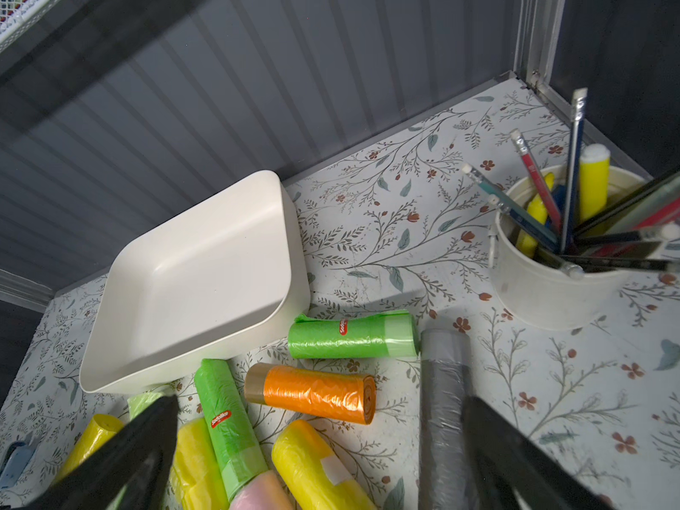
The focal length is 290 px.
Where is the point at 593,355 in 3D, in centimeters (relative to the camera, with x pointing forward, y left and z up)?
(27.3, -22.5, -8.4)

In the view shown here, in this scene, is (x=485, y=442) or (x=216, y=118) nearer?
(x=485, y=442)

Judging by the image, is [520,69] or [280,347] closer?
[280,347]

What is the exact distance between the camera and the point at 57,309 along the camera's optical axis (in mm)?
646

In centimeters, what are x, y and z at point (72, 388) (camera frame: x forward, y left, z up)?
(49.8, 49.2, -23.0)

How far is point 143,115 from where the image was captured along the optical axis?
43.5 centimetres

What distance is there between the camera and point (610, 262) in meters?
0.197

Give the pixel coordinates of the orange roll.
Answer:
(315, 392)

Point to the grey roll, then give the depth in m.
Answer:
(443, 397), 0.263 m

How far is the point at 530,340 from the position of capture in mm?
294

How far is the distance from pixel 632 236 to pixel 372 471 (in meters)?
0.274

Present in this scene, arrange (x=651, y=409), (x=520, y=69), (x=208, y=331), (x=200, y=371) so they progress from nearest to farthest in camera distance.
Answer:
(x=651, y=409) → (x=200, y=371) → (x=208, y=331) → (x=520, y=69)

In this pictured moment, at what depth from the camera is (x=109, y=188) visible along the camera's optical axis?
521mm

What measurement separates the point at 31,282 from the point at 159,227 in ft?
1.688

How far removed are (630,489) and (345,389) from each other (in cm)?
22.1

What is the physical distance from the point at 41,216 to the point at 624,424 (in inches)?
35.78

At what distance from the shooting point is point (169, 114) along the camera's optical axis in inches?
17.34

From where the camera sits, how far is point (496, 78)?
0.485m

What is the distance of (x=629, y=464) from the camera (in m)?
0.236
